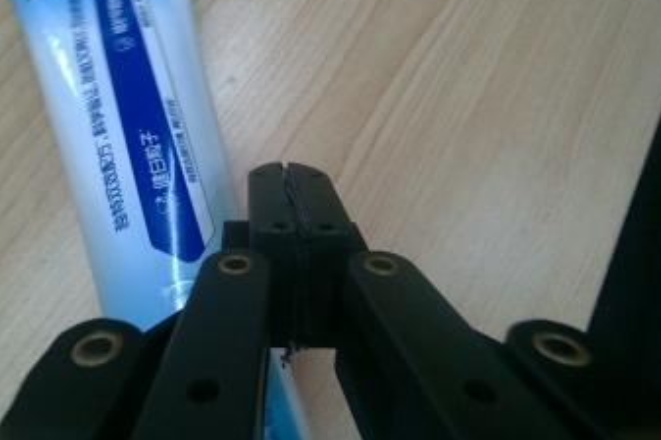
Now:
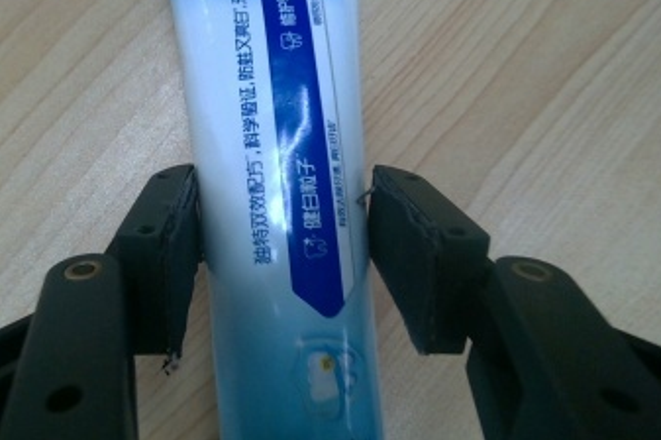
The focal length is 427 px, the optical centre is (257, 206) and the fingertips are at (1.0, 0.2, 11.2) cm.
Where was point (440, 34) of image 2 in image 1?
[288, 35]
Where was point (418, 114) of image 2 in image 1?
[278, 104]
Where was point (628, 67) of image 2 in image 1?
[454, 42]
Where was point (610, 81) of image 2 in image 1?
[442, 55]
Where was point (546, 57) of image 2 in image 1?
[382, 43]
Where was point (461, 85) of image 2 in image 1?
[314, 74]
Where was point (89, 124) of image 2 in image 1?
out of view
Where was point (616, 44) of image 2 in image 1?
[439, 25]
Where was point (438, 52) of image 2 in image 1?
[288, 49]
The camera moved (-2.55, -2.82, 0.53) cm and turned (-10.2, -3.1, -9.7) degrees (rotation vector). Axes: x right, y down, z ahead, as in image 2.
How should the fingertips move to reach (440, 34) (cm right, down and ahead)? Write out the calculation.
Match in image 1: (288, 35)
Lens distortion: small
Without the rotation = (288, 35) rotated by (10.2, 3.1, 9.7) degrees = (354, -52)
Disparity in x = 354 − 440 = -86 px
Pixels from centre = 354 − 257 = 97 px
Depth = (focal length × move right − pixels from centre × move ahead) ÷ disparity = (427 × (-2.55) − 97 × 0.53) ÷ (-86) = (-1088.85 − 51.41) ÷ (-86) = -1140.26 ÷ (-86) = 13.3 cm
Right of the camera = (x − centre x) × depth ÷ focal length = (440 − 257) × 13.3 ÷ 427 = 5.7 cm
Down from the camera = (y − centre y) × depth ÷ focal length = (34 − 206) × 13.3 ÷ 427 = -5.4 cm
From the fingertips = (right, down, depth) − fingertips = (5.7, -5.4, 13.3) − (1.0, 0.2, 11.2) = (4.7, -5.6, 2.1) cm
Between the fingers? no
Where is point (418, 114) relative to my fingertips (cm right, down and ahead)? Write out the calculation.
Match in image 1: (278, 104)
Lens distortion: small
Without the rotation = (278, 104) rotated by (10.2, 3.1, 9.7) degrees = (328, 26)
Disparity in x = 328 − 418 = -90 px
Pixels from centre = 328 − 257 = 71 px
Depth = (focal length × move right − pixels from centre × move ahead) ÷ disparity = (427 × (-2.55) − 71 × 0.53) ÷ (-90) = (-1088.85 − 37.63) ÷ (-90) = -1126.48 ÷ (-90) = 12.5 cm
Right of the camera = (x − centre x) × depth ÷ focal length = (418 − 257) × 12.5 ÷ 427 = 4.7 cm
Down from the camera = (y − centre y) × depth ÷ focal length = (114 − 206) × 12.5 ÷ 427 = -2.7 cm
From the fingertips = (right, down, depth) − fingertips = (4.7, -2.7, 12.5) − (1.0, 0.2, 11.2) = (3.7, -2.9, 1.3) cm
Between the fingers? no
